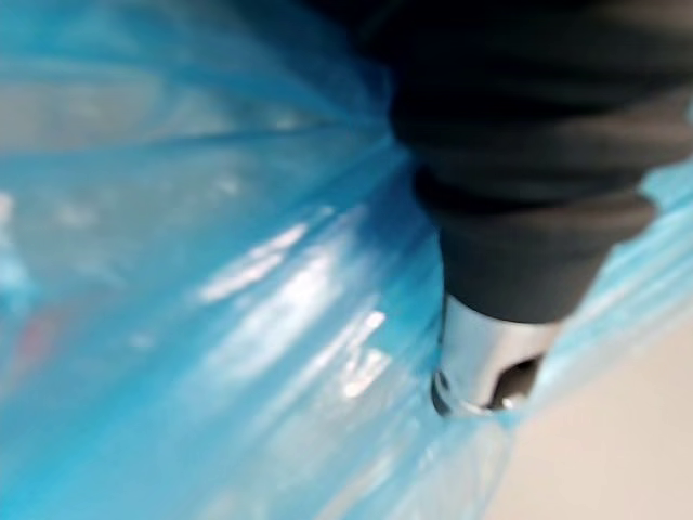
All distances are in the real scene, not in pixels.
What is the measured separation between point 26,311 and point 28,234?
0.034 metres

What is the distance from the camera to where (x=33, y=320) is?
0.143m

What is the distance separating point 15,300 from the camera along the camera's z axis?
14.0 centimetres

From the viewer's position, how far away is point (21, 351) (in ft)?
0.472

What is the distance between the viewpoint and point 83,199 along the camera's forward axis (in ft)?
0.462

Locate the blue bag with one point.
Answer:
[217, 282]

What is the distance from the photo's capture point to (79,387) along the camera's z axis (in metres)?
0.154

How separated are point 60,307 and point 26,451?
72mm

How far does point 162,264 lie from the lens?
0.508 ft

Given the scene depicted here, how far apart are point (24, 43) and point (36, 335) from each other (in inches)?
4.92

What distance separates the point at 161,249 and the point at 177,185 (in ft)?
0.101

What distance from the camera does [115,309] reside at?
0.501 feet

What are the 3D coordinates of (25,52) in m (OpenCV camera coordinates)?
(-0.138, -0.090, 0.131)

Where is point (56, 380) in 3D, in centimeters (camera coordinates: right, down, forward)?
(-14.0, 5.2, 15.1)

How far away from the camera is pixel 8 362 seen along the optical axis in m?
0.143
